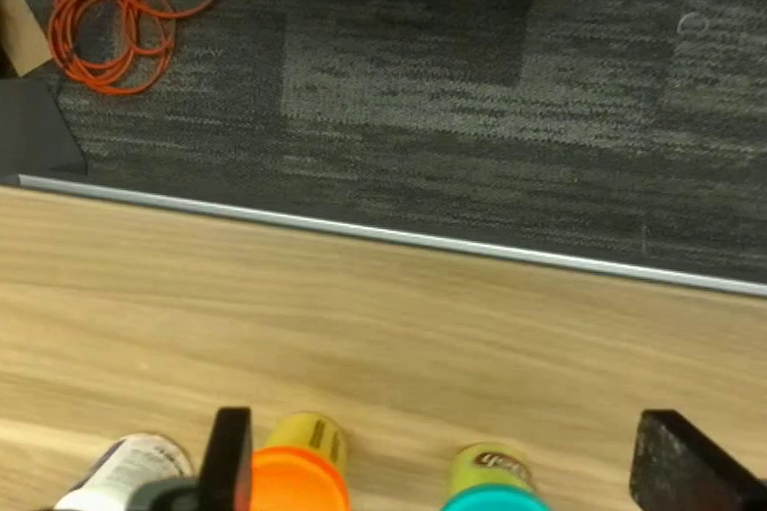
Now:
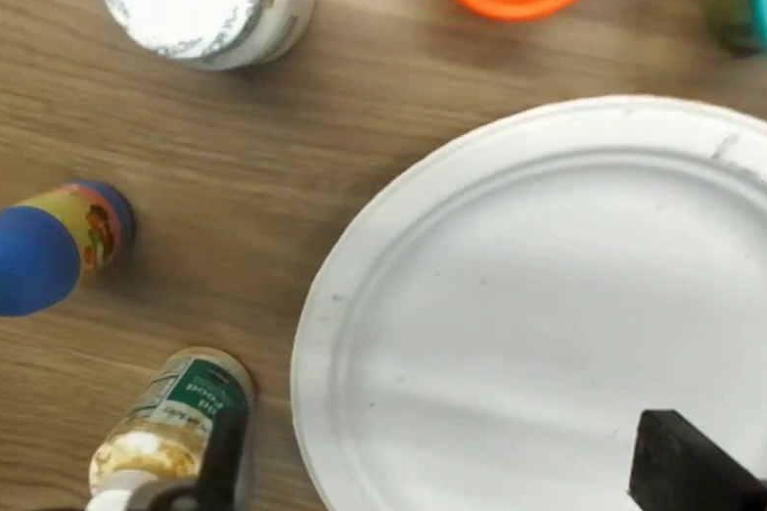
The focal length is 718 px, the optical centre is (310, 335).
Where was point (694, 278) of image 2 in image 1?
out of view
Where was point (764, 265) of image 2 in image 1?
out of view
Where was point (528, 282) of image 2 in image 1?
out of view
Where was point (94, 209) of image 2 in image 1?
out of view
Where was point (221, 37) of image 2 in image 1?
out of view
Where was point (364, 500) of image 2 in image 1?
out of view
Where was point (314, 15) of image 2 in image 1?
hidden
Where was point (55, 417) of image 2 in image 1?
out of view
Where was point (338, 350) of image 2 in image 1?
out of view
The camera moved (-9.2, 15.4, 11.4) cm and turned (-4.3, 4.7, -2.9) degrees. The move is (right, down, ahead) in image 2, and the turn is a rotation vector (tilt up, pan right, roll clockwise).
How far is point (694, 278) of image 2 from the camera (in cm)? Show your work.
Match in image 1: out of view, so can't triangulate
Depth by eye: about 25.8 cm
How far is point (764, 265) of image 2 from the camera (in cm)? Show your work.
Match in image 1: out of view, so can't triangulate
Depth by eye: about 25.2 cm
